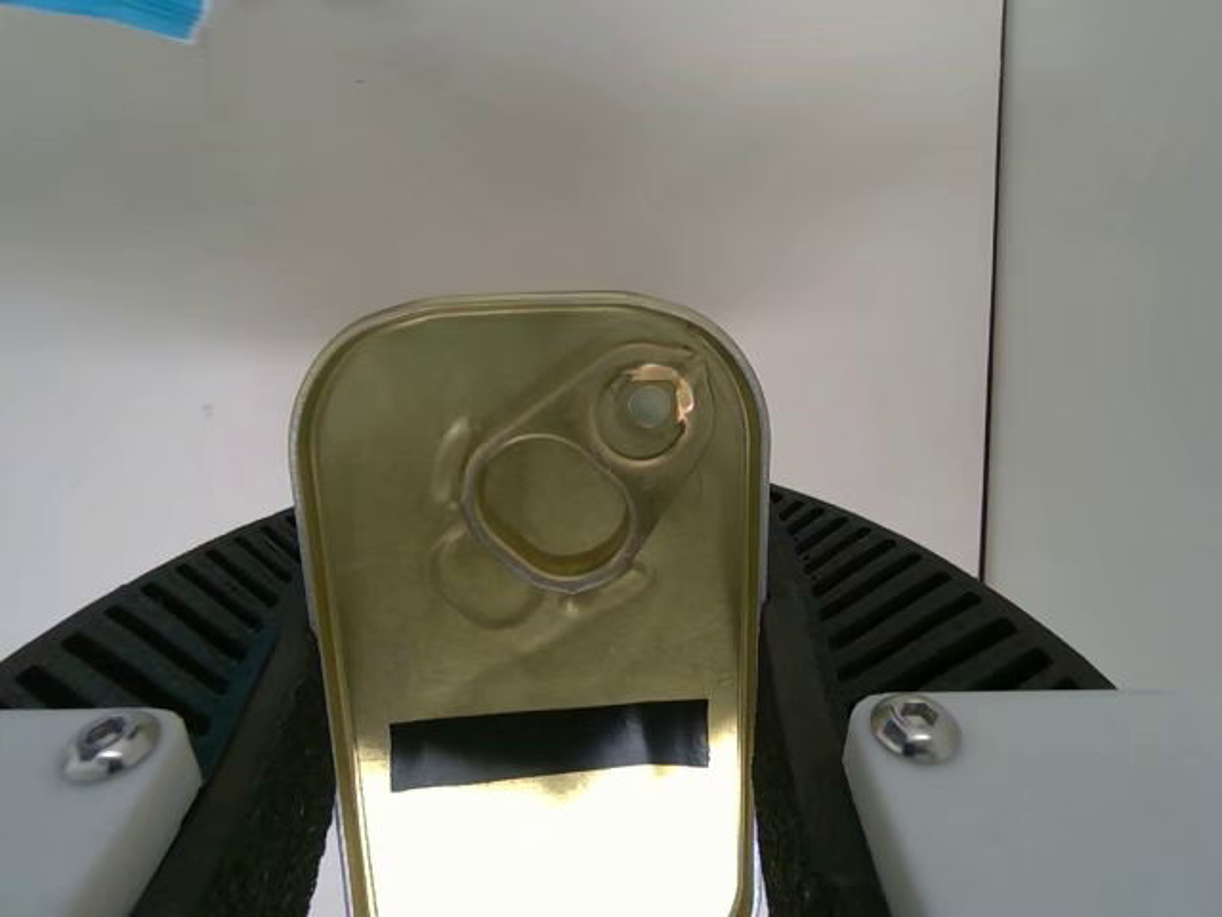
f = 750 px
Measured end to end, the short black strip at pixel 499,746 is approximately 38 mm.
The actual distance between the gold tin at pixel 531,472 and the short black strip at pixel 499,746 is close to 34 mm.
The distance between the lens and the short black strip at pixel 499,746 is 90 mm.
